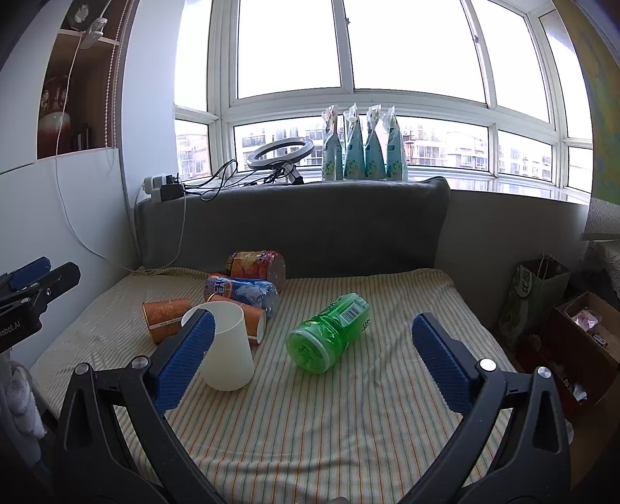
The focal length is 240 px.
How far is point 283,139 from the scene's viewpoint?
0.878 m

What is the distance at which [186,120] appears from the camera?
888 mm

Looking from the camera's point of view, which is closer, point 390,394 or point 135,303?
point 390,394

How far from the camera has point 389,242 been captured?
50.2cm

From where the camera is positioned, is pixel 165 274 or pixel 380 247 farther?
pixel 165 274

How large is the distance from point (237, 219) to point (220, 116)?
95.2 cm

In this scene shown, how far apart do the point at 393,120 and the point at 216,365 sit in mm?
673

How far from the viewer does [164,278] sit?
51.7 centimetres

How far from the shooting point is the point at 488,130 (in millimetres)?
1002

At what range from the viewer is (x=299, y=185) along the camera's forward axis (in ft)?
1.666

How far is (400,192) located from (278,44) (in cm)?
118.5

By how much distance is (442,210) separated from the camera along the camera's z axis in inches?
18.13

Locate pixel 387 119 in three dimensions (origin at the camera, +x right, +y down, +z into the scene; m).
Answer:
(0.213, -0.351, 0.579)

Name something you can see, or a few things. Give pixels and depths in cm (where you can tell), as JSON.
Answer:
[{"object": "green bottle", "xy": [329, 333], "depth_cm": 25.8}, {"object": "blue-orange can", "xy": [242, 289], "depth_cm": 36.1}, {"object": "white cup", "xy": [227, 349], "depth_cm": 21.7}, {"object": "bag", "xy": [535, 295]}, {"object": "grey backrest", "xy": [295, 225], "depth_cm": 51.0}, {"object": "snack tube", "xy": [258, 264], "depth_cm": 41.4}]

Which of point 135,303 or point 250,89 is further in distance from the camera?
point 250,89

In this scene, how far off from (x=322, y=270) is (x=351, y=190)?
0.610 feet

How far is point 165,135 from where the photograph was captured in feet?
2.292

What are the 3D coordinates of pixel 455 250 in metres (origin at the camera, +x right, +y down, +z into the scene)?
(0.341, 0.012, 0.495)
